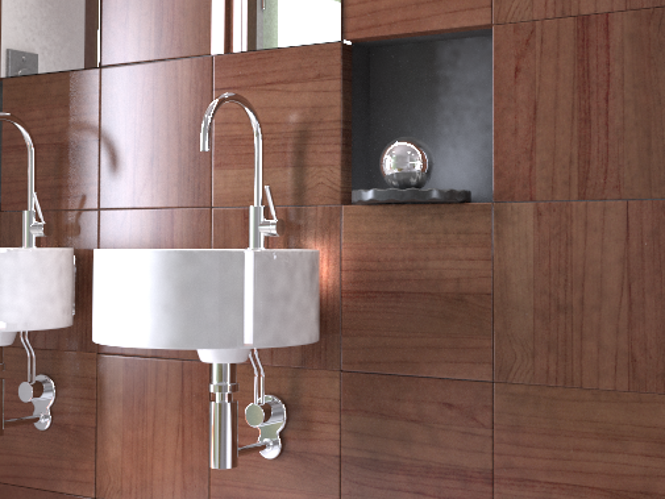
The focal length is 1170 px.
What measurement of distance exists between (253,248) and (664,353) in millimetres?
798

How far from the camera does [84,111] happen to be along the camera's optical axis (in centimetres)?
261

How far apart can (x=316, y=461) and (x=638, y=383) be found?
2.15 ft

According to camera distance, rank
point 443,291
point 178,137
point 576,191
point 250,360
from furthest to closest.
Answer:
point 178,137 → point 250,360 → point 443,291 → point 576,191

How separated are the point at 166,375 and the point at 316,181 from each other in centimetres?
55

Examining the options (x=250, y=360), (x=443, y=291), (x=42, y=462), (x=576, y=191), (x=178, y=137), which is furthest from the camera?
(x=42, y=462)

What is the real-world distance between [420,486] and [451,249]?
0.44 metres

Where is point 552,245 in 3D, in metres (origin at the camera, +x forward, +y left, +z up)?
(2.02, -0.38, 0.01)

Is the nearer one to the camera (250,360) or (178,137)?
(250,360)

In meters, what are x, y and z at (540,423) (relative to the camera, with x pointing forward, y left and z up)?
(2.04, -0.36, -0.30)

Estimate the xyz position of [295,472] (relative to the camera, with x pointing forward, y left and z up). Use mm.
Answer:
(2304, 72, -434)

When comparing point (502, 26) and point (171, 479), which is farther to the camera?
point (171, 479)

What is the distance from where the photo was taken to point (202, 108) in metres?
2.43

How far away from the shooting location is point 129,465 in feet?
8.31

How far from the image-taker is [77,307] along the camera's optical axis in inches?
103

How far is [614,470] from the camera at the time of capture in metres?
1.97

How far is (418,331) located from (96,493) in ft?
2.90

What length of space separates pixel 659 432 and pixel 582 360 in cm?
17

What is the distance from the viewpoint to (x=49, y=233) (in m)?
2.61

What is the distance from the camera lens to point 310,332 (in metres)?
2.08

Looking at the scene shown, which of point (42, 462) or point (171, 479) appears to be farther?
point (42, 462)

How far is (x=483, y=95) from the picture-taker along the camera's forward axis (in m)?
2.22

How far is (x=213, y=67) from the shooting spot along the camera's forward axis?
2413mm
